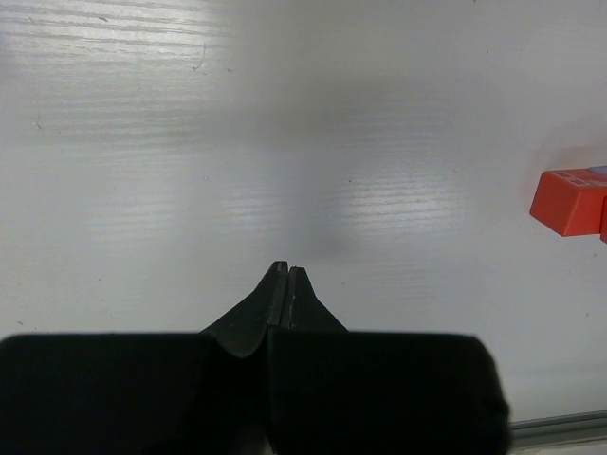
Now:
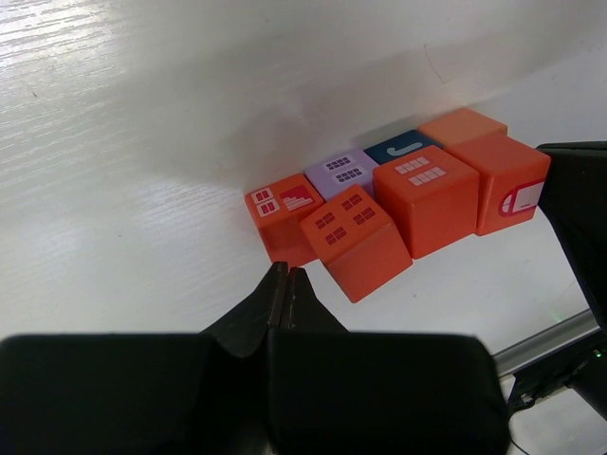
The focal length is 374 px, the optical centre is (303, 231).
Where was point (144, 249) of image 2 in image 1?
[461, 188]
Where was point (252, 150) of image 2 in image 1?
[570, 139]
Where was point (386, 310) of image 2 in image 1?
[562, 319]
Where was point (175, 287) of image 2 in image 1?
[455, 229]
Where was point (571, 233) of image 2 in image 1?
moved
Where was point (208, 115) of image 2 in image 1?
[564, 103]
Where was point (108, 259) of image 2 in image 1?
[437, 185]
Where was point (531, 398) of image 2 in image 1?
out of view
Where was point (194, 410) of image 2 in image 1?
on the gripper
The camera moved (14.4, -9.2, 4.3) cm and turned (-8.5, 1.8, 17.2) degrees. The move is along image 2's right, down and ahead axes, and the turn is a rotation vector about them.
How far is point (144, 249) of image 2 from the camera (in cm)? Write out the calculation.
Match in image 1: (461, 188)
Lens distortion: small
Corrected for the turn = (461, 188) rotated by (8.5, -1.8, -17.2) degrees = (425, 87)
Parallax in x = 425 - 144 = 281 px
Pixels from centre = 425 - 303 = 122 px
Depth = (focal length * move right - pixels from centre * move ahead) / parallax = (374 * 14.4 - 122 * 4.3) / 281 = (5385.6 - 524.6) / 281 = 4861 / 281 = 17.3 cm
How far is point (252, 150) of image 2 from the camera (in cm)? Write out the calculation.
Match in image 1: (570, 139)
Lens distortion: small
Corrected for the turn = (570, 139) rotated by (8.5, -1.8, -17.2) degrees = (520, 3)
Parallax in x = 520 - 252 = 268 px
Pixels from centre = 520 - 303 = 217 px
Depth = (focal length * move right - pixels from centre * move ahead) / parallax = (374 * 14.4 - 217 * 4.3) / 268 = (5385.6 - 933.1) / 268 = 4452.5 / 268 = 16.6 cm
